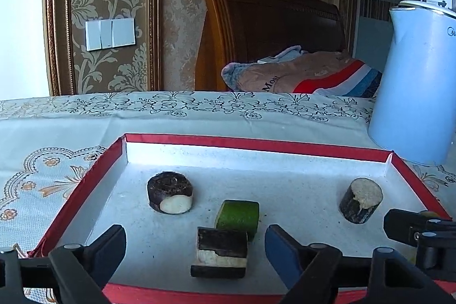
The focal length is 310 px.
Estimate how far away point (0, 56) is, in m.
0.681
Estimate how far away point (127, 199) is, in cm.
28.1
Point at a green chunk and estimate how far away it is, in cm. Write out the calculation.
Position in the image: (240, 216)
Endpoints: (220, 208), (258, 223)
Size in pixels = √((258 - 220)² + (223 - 208)²) = 41 px
Real size ≈ 3.0 cm
Distance = focal length · real size / size in pixels = 310 · 3.0 / 41 = 22.7 cm
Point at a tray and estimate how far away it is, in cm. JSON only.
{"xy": [299, 182], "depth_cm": 31.0}
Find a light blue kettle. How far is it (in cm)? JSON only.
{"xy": [424, 92], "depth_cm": 33.7}
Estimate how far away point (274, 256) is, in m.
0.122
